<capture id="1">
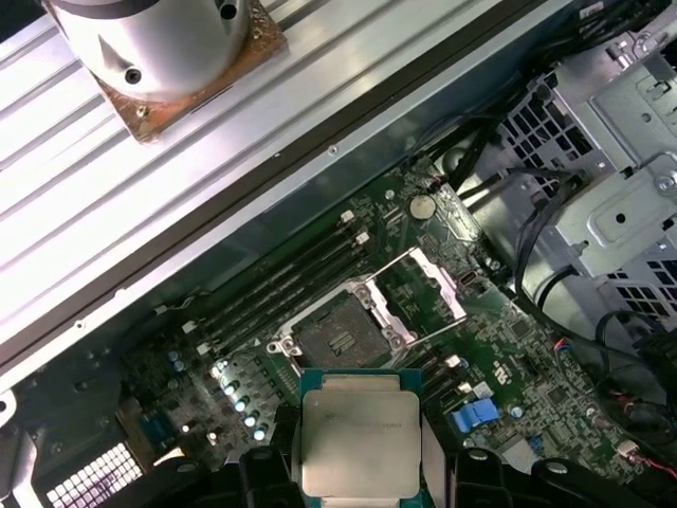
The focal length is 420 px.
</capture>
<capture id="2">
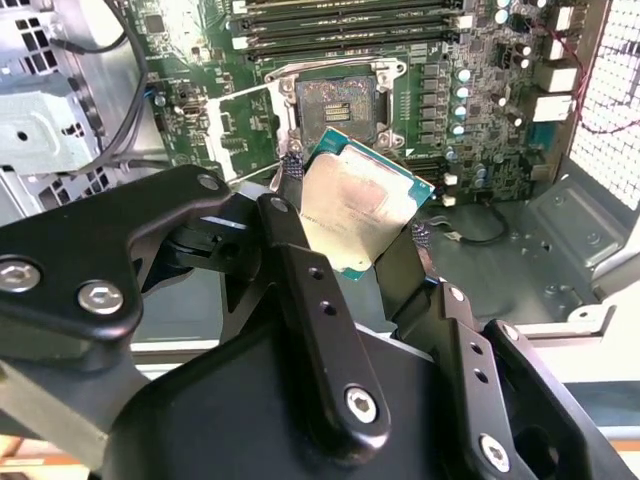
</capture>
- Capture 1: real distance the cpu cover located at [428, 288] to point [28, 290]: 33.7 centimetres
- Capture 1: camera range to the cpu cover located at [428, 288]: 33.2 centimetres
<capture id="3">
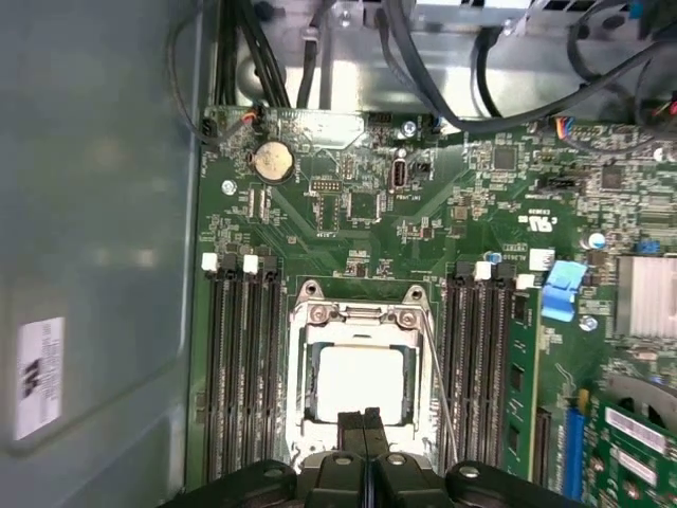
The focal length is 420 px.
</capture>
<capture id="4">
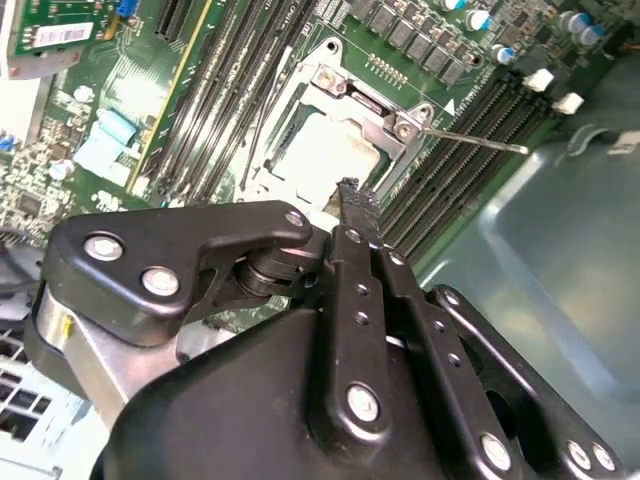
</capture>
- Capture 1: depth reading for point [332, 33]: 36.9 centimetres
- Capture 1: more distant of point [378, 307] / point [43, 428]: point [378, 307]
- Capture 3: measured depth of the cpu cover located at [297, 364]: 22.0 centimetres
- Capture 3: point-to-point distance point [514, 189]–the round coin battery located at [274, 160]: 12.8 centimetres
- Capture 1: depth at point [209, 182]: 35.9 centimetres
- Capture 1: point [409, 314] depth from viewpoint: 33.1 centimetres
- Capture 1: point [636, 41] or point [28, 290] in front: point [636, 41]
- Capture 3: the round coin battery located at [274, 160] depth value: 21.7 centimetres
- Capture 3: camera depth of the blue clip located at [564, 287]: 21.8 centimetres
